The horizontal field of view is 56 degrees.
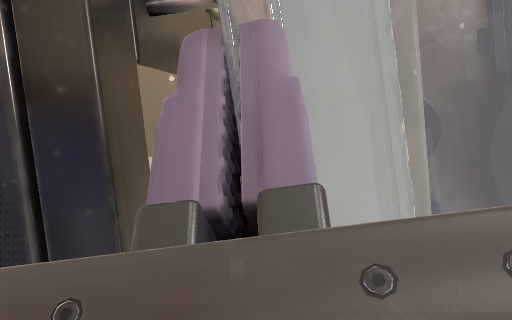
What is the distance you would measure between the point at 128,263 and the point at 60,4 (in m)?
0.127

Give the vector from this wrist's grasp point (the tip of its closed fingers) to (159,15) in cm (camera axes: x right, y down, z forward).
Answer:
(-4.3, -4.7, 9.7)

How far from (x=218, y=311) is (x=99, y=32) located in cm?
13.6

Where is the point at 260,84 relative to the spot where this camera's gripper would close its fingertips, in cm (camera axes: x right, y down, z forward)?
(0.4, 0.6, -3.1)

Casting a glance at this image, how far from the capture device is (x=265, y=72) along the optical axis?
0.331ft

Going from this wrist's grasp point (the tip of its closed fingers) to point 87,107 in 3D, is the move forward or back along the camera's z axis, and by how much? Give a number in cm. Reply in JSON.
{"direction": "forward", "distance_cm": 3.8}

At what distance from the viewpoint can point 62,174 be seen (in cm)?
17.2

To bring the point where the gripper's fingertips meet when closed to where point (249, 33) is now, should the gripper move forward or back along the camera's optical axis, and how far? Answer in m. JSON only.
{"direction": "back", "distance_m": 0.019}

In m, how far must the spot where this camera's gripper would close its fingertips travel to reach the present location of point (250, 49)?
0.023

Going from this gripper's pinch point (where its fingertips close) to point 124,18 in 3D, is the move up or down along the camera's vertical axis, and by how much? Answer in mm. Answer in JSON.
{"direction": "up", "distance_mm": 37}

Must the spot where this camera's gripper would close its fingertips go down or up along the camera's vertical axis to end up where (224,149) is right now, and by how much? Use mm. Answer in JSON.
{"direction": "down", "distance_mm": 19}

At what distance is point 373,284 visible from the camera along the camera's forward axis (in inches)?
2.42

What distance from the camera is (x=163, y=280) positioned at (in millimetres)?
68

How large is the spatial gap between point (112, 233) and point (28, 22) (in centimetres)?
8.0

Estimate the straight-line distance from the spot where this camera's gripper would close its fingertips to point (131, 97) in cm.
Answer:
8.2

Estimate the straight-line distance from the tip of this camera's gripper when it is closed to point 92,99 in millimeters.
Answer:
66

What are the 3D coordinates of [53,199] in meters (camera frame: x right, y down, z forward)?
(-0.073, 0.014, 0.173)

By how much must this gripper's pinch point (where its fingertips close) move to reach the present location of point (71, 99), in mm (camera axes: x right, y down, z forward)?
(-62, 0, 39)

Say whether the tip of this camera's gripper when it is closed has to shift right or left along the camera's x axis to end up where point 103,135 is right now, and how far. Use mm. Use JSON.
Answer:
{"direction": "left", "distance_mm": 51}

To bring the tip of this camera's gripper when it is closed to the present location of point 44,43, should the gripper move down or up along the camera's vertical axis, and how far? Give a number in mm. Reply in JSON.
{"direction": "up", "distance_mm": 20}
